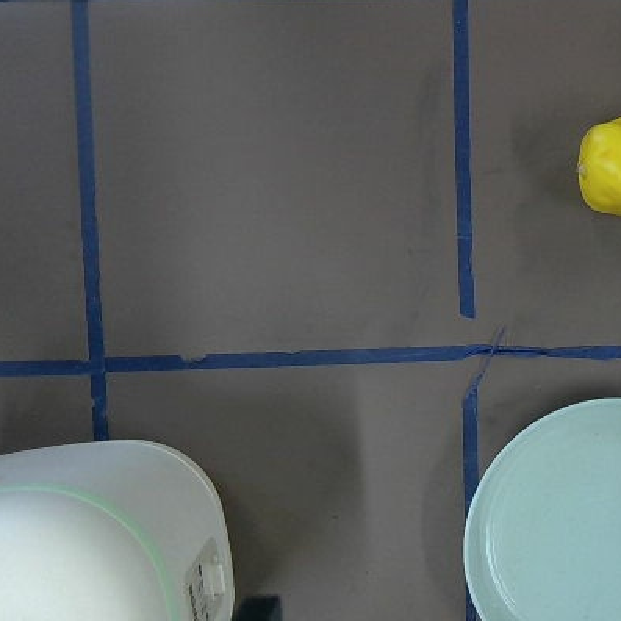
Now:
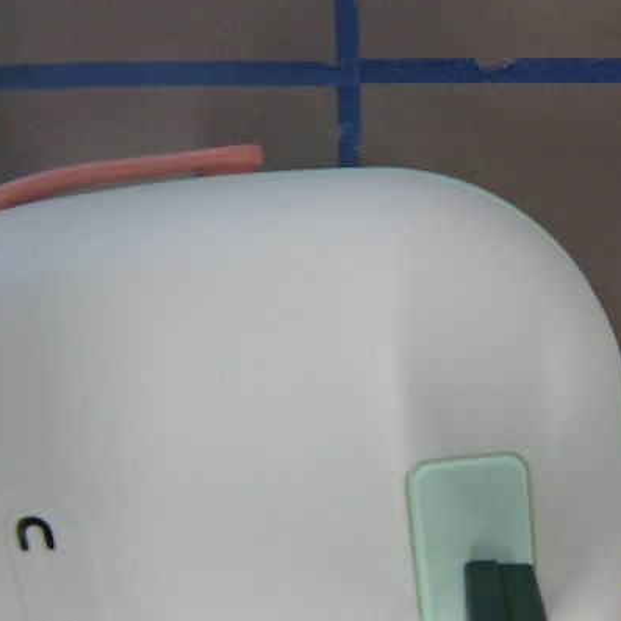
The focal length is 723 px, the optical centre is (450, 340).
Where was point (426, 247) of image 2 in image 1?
[34, 537]
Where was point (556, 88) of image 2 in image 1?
[234, 371]
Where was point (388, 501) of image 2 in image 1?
out of view
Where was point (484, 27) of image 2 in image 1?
[185, 336]
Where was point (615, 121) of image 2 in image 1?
[275, 390]
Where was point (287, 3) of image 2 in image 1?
[55, 325]
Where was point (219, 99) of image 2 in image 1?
[10, 385]
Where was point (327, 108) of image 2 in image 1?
[83, 388]
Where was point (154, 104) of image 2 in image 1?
out of view
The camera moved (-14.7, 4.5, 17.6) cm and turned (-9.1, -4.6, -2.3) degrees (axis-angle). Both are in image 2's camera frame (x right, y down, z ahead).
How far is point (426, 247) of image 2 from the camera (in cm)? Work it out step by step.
In image 1: (34, 537)
Lens distortion: small
Corrected for the turn = (34, 537) rotated by (9.1, 4.6, 2.3) degrees = (113, 398)
Disparity in x = 113 - 426 = -313 px
Pixels from centre = 113 - 450 = -337 px
Depth = (focal length * move right - pixels from centre * move ahead) / disparity = (723 * (-14.7) - (-337) * 17.6) / (-313) = (-10628.1 - (-5931.2)) / (-313) = -4696.9 / (-313) = 15.0 cm
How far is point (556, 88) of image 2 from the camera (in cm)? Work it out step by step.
In image 1: (234, 371)
Lens distortion: small
Corrected for the turn = (234, 371) rotated by (9.1, 4.6, 2.3) degrees = (296, 249)
Disparity in x = 296 - 556 = -260 px
Pixels from centre = 296 - 450 = -154 px
Depth = (focal length * move right - pixels from centre * move ahead) / disparity = (723 * (-14.7) - (-154) * 17.6) / (-260) = (-10628.1 - (-2710.4)) / (-260) = -7917.7 / (-260) = 30.5 cm
